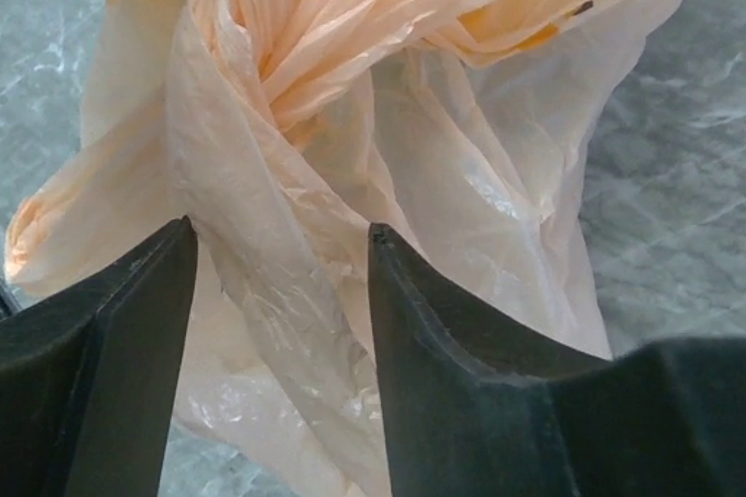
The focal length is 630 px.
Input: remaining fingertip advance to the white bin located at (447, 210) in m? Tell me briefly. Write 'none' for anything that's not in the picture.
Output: none
Input: How far is the plastic bag located at (358, 2) from where the fingertips are in m? Use a full sentence. Write 'none' for anything that's not in the picture.
Output: The gap between the jaw tips and the plastic bag located at (358, 2) is about 0.057 meters.
